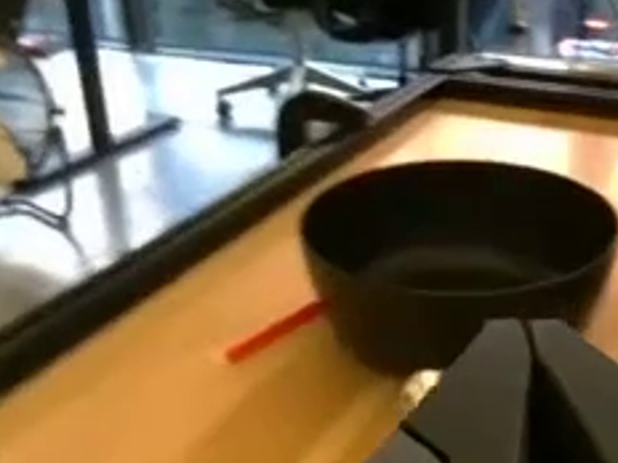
* **sensor-to-pixel (414, 131) distance:** 0.73 meters.
* **pixel (283, 41) ↔ pixel (312, 22) distance:** 0.90 meters.
* **pixel (451, 73) distance to camera:** 0.83 meters.
* **closest between pixel (374, 440) and pixel (283, 41):** Pixel (374, 440).
* **lens-to-pixel (312, 22) distance:** 2.94 meters.
* **far object pixel (131, 38) vs pixel (558, 33):** Pixel (131, 38).
* **pixel (451, 73) to pixel (131, 38) straight line:** 3.55 meters.
